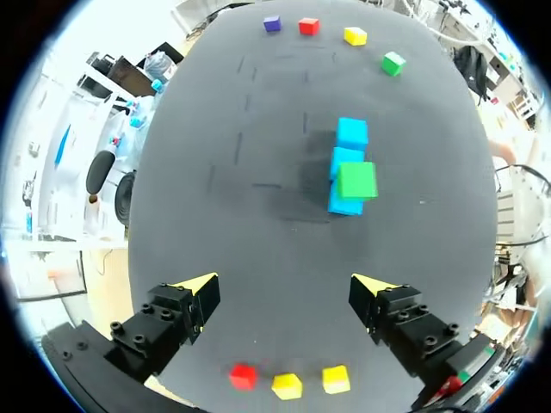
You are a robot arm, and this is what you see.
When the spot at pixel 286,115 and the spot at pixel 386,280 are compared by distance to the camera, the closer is the spot at pixel 386,280.
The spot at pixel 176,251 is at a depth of 9 inches.
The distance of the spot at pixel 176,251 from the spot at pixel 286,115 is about 9 inches.
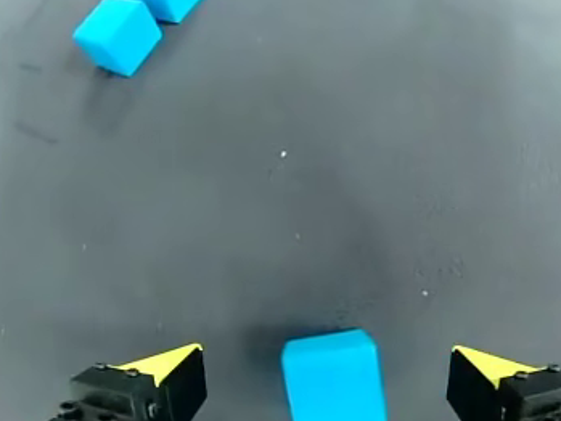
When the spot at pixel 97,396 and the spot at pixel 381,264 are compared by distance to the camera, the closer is the spot at pixel 97,396.
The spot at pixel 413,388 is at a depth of 5 inches.
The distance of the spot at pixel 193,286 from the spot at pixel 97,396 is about 3 inches.
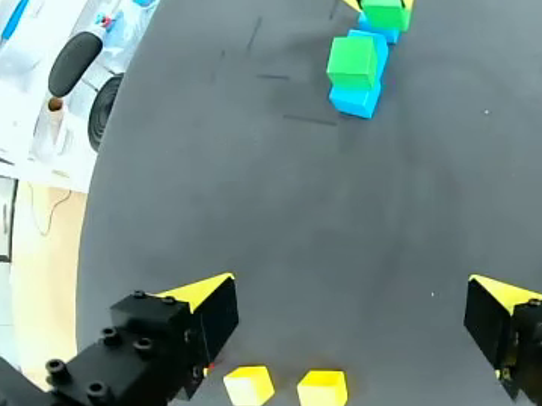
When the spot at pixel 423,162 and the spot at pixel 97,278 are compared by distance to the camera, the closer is the spot at pixel 423,162.
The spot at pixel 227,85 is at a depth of 12 inches.
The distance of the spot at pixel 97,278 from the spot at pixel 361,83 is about 16 inches.
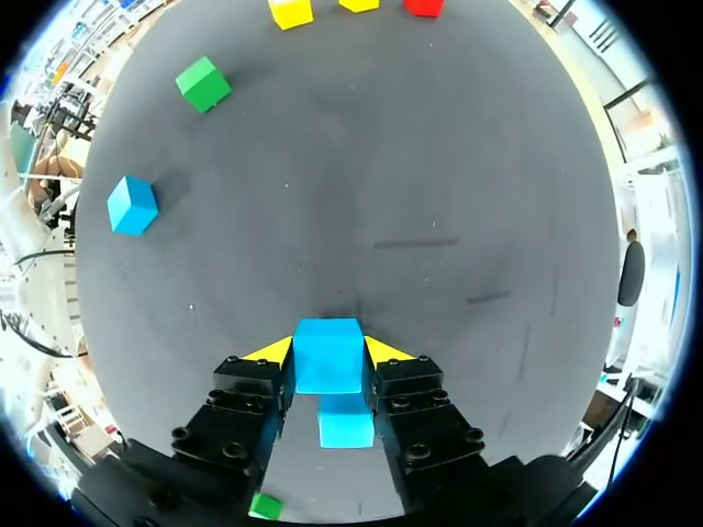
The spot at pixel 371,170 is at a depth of 5 inches.
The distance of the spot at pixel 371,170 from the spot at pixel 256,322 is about 4 inches.
